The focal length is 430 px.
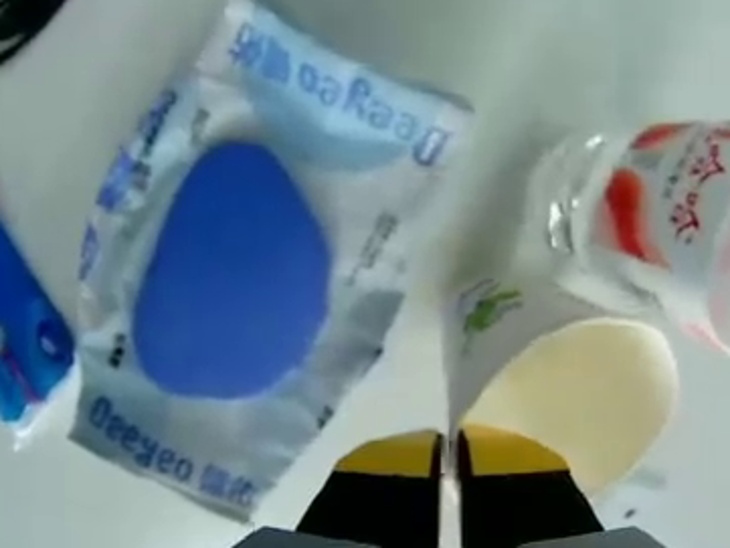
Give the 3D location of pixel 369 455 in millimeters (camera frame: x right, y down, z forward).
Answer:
(0, 41, 91)

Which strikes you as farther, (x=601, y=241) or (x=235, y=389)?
(x=235, y=389)

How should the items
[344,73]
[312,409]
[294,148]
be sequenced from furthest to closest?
[312,409], [294,148], [344,73]

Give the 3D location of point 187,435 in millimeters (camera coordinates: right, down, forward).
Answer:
(-85, 76, 179)

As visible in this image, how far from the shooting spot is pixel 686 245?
0.231 feet

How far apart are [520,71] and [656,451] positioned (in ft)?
0.792

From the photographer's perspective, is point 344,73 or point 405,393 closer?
point 344,73

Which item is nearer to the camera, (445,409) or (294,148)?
(294,148)

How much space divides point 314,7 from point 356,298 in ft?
0.380

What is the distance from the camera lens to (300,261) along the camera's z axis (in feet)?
0.519

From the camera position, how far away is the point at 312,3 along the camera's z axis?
5.67 inches

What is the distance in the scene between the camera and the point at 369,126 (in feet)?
0.467

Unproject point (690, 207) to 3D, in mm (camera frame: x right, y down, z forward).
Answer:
(67, -13, 70)

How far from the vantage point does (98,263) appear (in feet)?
0.523

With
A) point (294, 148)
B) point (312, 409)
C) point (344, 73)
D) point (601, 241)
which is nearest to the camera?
point (601, 241)

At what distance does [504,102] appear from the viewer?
156 mm

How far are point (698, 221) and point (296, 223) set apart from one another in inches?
5.04

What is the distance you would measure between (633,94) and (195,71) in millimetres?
189

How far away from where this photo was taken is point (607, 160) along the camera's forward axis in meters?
0.108

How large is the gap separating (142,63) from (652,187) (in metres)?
0.188

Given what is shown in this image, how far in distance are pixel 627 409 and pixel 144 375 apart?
0.191m

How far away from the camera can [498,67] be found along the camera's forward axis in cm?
15.2

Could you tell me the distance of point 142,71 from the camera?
0.149 metres
